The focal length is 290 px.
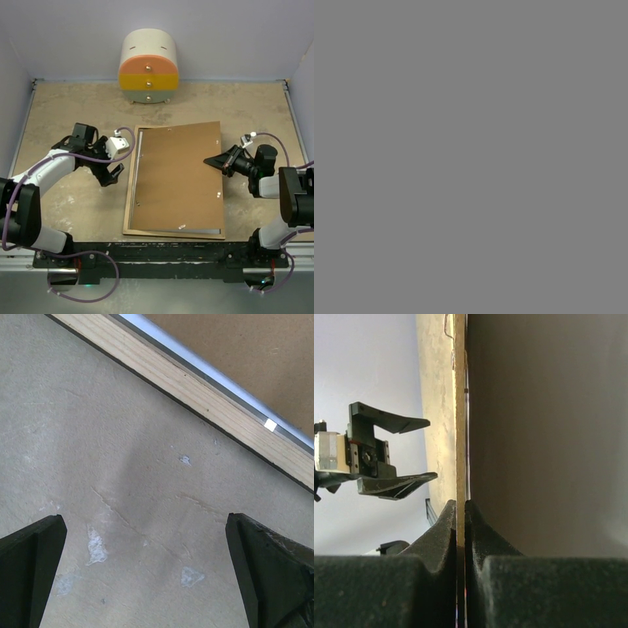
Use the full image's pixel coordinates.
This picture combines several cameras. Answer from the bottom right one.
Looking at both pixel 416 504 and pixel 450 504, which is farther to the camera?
pixel 416 504

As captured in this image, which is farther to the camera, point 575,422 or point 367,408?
point 367,408

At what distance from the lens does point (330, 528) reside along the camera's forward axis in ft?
2.820

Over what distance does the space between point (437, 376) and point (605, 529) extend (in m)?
0.482

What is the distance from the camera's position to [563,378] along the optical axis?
0.192 m

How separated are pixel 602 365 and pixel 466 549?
0.428ft

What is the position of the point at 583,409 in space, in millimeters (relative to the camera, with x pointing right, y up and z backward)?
(68, 37, -175)

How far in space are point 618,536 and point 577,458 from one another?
54mm

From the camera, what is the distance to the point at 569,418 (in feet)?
0.621

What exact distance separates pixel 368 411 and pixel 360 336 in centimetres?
44.8

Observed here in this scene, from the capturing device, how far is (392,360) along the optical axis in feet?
2.605

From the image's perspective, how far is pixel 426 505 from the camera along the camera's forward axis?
93.5 centimetres

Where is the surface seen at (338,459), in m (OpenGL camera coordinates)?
(-0.180, 0.016, -0.380)

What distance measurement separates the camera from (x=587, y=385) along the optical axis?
0.554ft

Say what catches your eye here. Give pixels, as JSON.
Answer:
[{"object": "board", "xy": [440, 412]}]

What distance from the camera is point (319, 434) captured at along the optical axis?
356 millimetres

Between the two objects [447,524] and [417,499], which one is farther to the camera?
[417,499]

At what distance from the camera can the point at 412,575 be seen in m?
0.033
